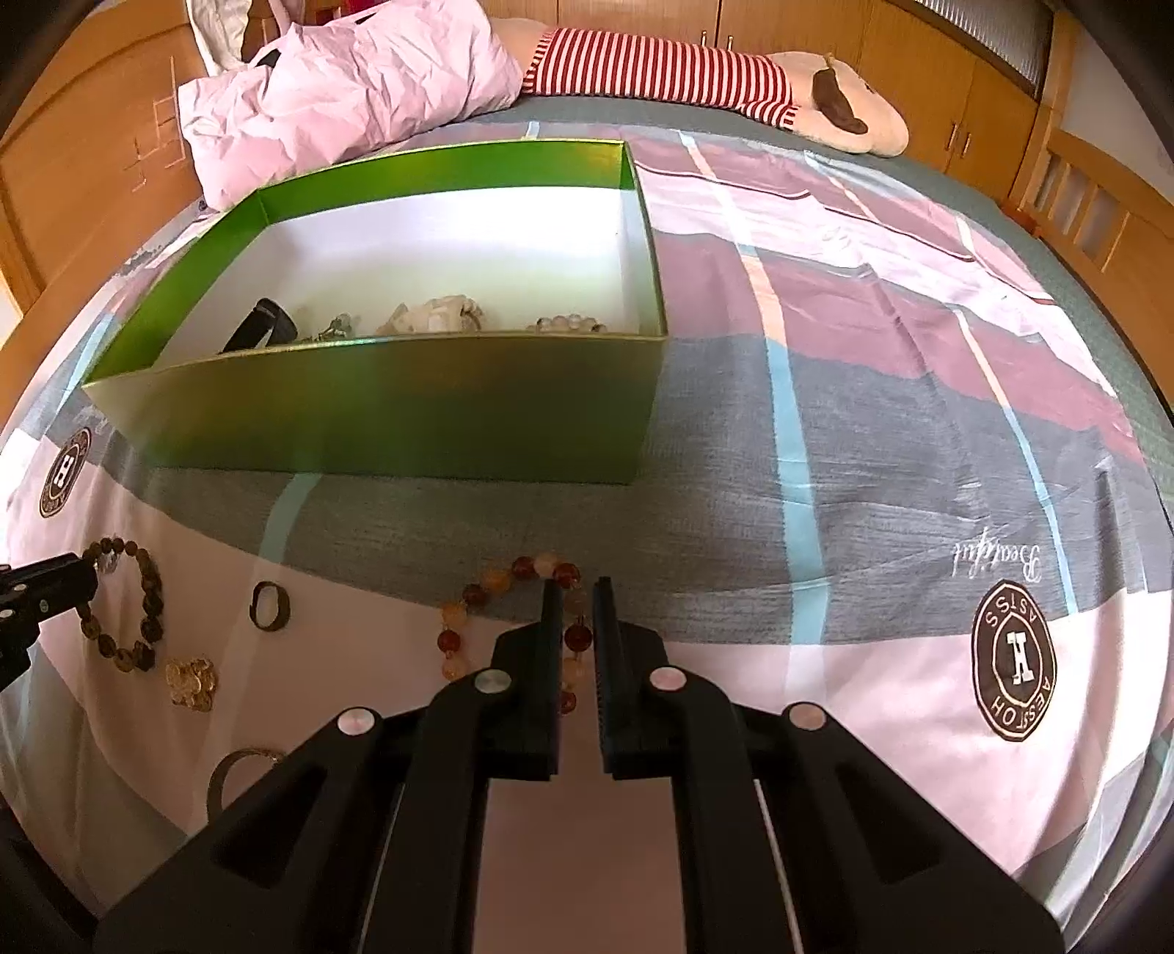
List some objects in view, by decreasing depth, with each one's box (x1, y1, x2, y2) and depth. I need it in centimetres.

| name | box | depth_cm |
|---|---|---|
| green box | [84, 140, 667, 483] | 27.0 |
| clear beaded bracelet | [526, 313, 608, 333] | 22.4 |
| dark ring | [221, 298, 297, 354] | 19.8 |
| orange beaded bracelet | [437, 553, 594, 715] | 13.6 |

